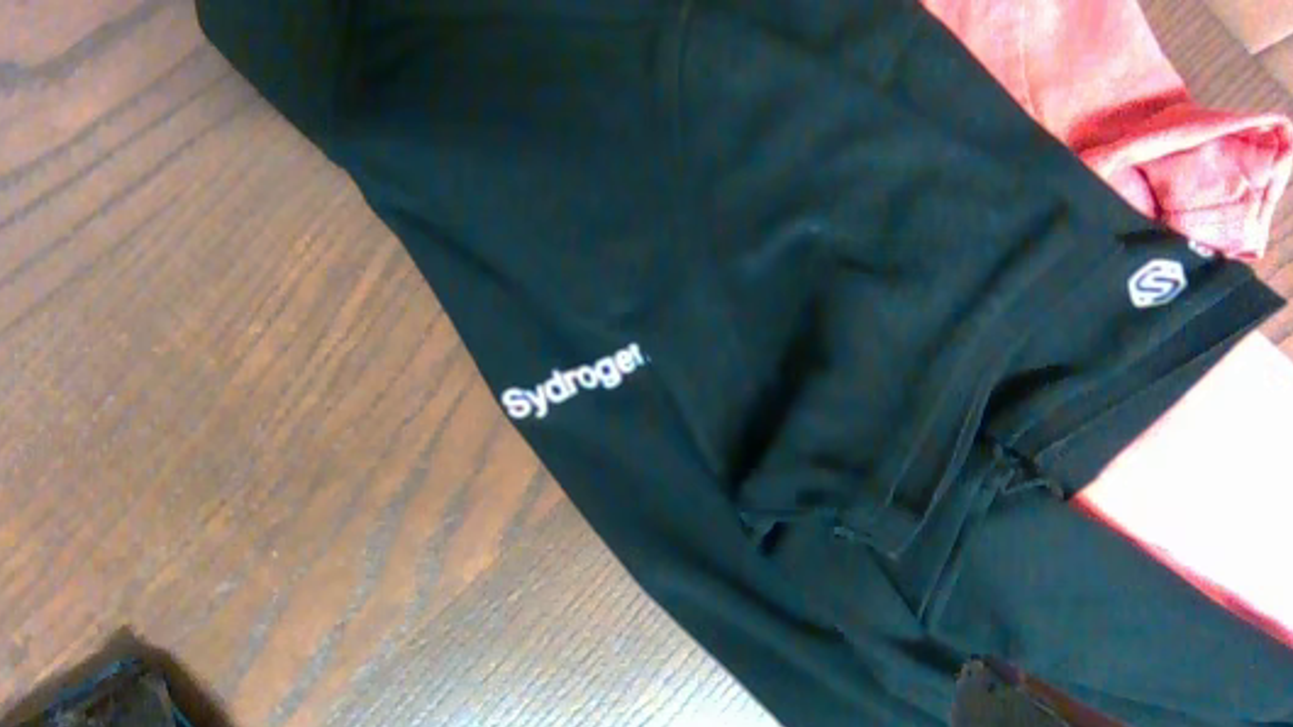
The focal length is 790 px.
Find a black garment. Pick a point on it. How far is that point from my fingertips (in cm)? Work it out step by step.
Where the fingertips would meet: pixel (552, 726), depth ≈ 9.5 cm
Black garment: pixel (830, 320), depth ≈ 29.4 cm
Ahead = object depth − fingertip depth = 29.4 − 9.5 = 19.9 cm
Right of the fingertips ≈ 10.3 cm
Down from the fingertips ≈ -7.8 cm
Total distance = √(ahead² + right² + down²) = √(19.9² + 10.3² + (-7.8)²) = 23.7 cm
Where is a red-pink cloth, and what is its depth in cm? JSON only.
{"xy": [1191, 159], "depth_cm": 29.0}
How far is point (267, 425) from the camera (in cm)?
31.1
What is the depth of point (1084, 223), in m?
0.29
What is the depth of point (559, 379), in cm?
30.5
